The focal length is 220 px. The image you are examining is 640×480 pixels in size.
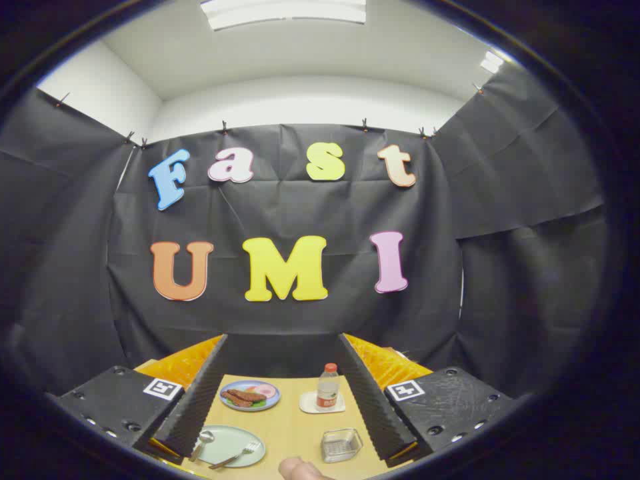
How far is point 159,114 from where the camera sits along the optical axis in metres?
1.036

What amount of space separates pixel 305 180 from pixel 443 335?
1.084 meters

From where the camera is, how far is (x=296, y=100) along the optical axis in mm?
1103

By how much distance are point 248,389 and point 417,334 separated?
765 millimetres

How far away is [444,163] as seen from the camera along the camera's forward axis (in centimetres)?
92.8

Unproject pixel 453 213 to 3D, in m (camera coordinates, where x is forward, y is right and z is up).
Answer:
(0.911, 0.675, 0.155)

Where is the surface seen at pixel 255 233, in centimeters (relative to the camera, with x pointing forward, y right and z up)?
(86.3, -26.8, 3.4)

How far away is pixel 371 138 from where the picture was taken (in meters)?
1.037

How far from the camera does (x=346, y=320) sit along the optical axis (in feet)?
2.727

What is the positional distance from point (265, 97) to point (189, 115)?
0.550 metres

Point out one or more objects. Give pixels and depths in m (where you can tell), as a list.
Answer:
- spoon (203,441)
- red cap (331,368): 0.441 m
- small wire cutlery holder (341,445)
- pale green plate (228,445)
- wooden table (288,427)

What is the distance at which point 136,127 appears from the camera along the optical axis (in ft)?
2.868

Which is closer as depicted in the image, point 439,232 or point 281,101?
point 439,232

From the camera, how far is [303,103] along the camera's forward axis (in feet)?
3.604

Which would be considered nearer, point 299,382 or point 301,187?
point 299,382

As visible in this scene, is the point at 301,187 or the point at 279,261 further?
the point at 301,187

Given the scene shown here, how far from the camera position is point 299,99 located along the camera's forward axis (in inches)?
43.54

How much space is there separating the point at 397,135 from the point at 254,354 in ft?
4.850
